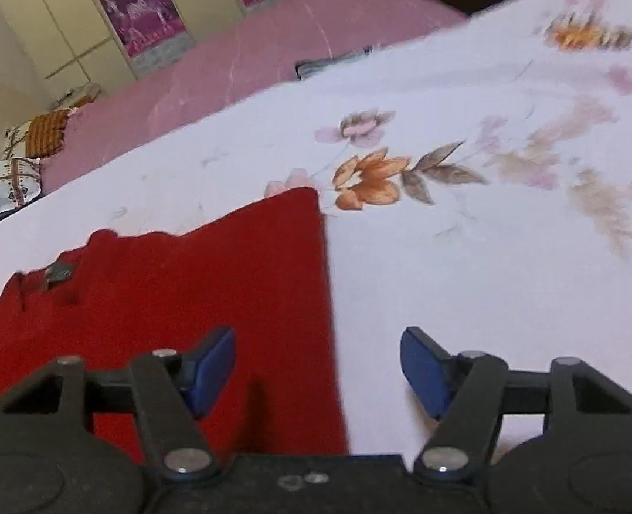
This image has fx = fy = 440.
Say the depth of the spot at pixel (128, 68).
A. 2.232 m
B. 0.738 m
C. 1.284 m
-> A
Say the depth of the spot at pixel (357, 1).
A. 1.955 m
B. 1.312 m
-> B
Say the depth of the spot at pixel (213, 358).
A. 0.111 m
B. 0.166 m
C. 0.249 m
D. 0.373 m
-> A
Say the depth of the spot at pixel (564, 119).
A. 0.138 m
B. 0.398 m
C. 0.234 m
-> C
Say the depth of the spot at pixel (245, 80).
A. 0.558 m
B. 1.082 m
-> B
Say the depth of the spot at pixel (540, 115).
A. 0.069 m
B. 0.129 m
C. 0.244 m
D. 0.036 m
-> C
